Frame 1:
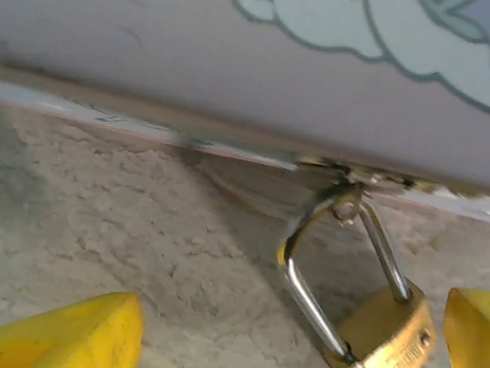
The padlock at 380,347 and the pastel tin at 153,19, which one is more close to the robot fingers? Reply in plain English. It's the padlock that's closer.
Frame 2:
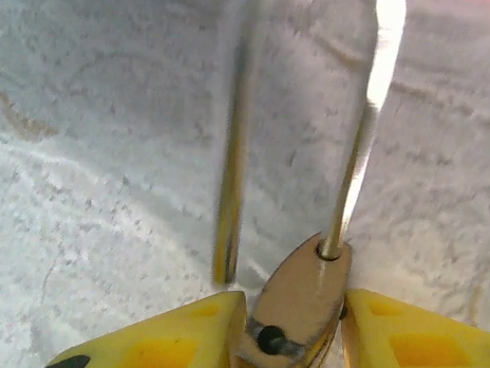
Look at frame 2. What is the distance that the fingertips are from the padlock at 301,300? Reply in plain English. 1.2 cm from the fingertips.
